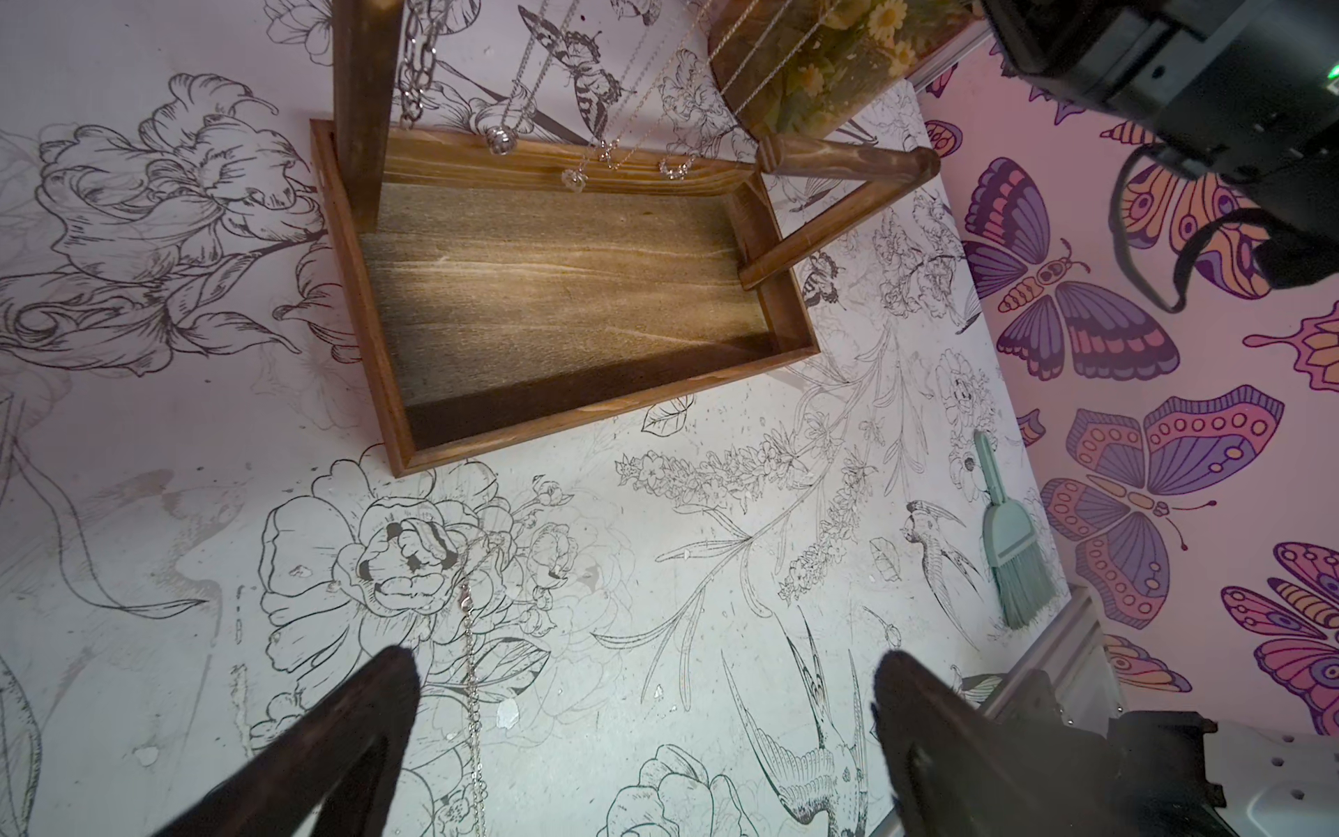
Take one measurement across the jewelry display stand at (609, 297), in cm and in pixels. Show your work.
Physical size ≈ 30.6 cm
Edge pixels: (327, 219), (813, 354)
Size in pixels = √((813 - 327)² + (354 - 219)²) = 504 px
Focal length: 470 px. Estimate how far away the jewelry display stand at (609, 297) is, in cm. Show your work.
Distance from the camera = focal length · physical size / size in pixels = 470 · 30.6 / 504 = 28.5 cm
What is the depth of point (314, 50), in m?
0.247
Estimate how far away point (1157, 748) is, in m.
0.354
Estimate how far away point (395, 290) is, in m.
0.240
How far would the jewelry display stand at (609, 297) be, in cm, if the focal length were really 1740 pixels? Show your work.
Distance from the camera = focal length · physical size / size in pixels = 1740 · 30.6 / 504 = 105.6 cm
